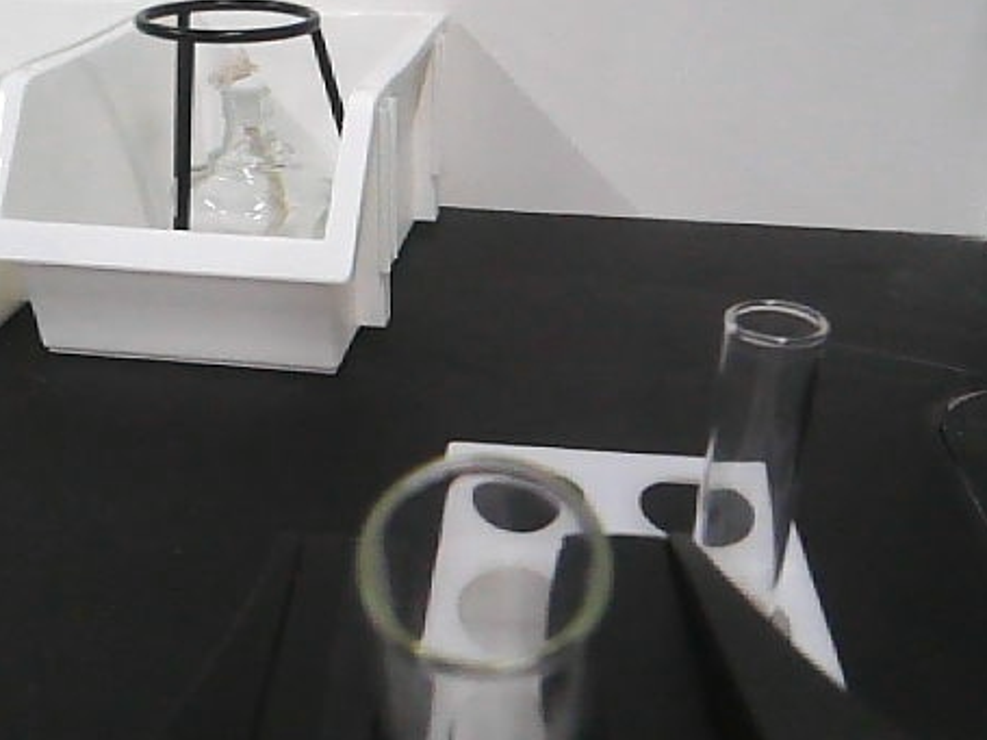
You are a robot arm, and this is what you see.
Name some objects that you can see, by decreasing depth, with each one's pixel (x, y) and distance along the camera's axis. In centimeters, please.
clear glass flask: [254, 181]; 50.3 cm
white rack with holes: [617, 485]; 22.4 cm

